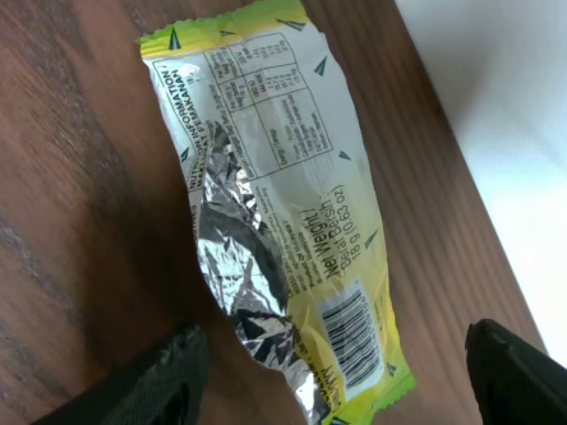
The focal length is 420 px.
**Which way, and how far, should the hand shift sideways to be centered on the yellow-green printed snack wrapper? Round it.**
2 cm to the left

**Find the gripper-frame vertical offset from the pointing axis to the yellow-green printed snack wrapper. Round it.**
5 cm up

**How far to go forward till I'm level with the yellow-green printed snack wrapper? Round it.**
3 cm

